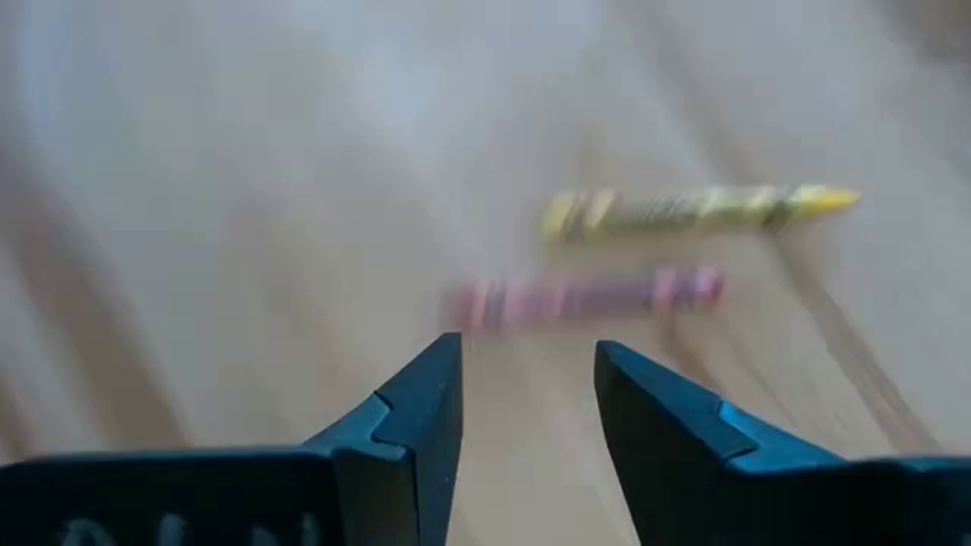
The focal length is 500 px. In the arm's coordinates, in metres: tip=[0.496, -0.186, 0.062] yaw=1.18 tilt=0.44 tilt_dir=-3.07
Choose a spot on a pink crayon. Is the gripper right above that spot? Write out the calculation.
Pink crayon: at (592, 296)
Where the gripper would land: (562, 334)
Offset right in the image ≈ 0.010 m
Offset up in the image ≈ 0.013 m
Image right, in the arm's axes = (cos(yaw), sin(yaw)) = (cos(1.18), sin(1.18)) = (0.381, 0.925)
Image up, in the arm's axes = (-sin(yaw), cos(yaw)) = (-0.925, 0.381)
Move = offset right × image right + offset up × image up = 0.010 × (0.381, 0.925) + 0.013 × (-0.925, 0.381) = (-0.008, 0.014) m
Target = tip + move = (0.496, -0.186) + (-0.008, 0.014) = (0.488, -0.172) m
Length of the move = √((-0.008)² + 0.014²) = 0.016 m
Lined up (within 0.02 m)? 0.016 < 0.02, so yes
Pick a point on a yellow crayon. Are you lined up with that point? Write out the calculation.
Yellow crayon: at (698, 210)
Where the gripper would land: (562, 334)
Offset right in the image ≈ 0.044 m
Offset up in the image ≈ 0.042 m
Image right, in the arm's axes = (cos(yaw), sin(yaw)) = (cos(1.18), sin(1.18)) = (0.381, 0.925)
Image up, in the arm's axes = (-sin(yaw), cos(yaw)) = (-0.925, 0.381)
Move = offset right × image right + offset up × image up = 0.044 × (0.381, 0.925) + 0.042 × (-0.925, 0.381) = (-0.022, 0.057) m
Target = tip + move = (0.496, -0.186) + (-0.022, 0.057) = (0.474, -0.129) m
Length of the move = √((-0.022)² + 0.057²) = 0.061 m
Lined up (within 0.02 m)? 0.061 ≥ 0.02, so no
